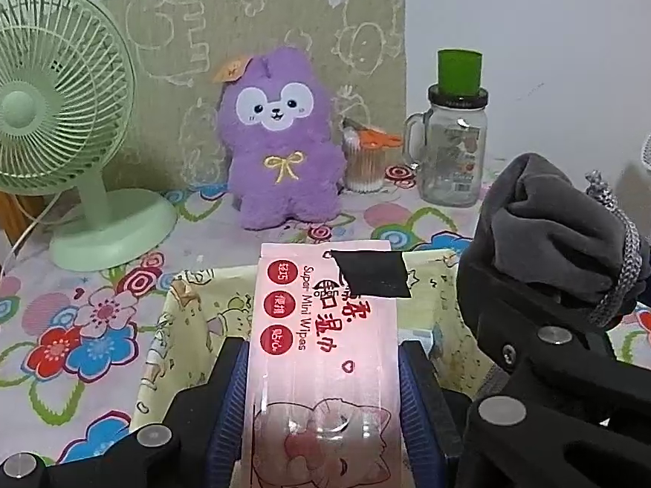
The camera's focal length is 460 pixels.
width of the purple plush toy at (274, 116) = 5 inches
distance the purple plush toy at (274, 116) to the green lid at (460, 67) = 9 inches
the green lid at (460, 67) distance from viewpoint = 18 inches
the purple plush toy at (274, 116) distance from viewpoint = 20 inches
